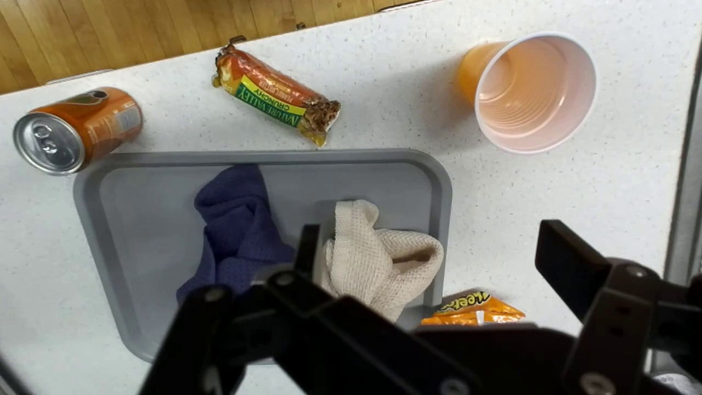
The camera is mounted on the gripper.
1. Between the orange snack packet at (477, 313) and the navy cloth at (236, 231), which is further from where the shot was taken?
orange snack packet
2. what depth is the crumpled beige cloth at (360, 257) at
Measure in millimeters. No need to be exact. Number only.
453
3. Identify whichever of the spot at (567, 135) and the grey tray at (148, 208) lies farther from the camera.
grey tray at (148, 208)
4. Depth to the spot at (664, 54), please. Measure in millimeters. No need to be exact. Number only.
406
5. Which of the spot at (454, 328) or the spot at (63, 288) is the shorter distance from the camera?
spot at (454, 328)
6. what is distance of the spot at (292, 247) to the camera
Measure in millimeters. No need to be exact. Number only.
467
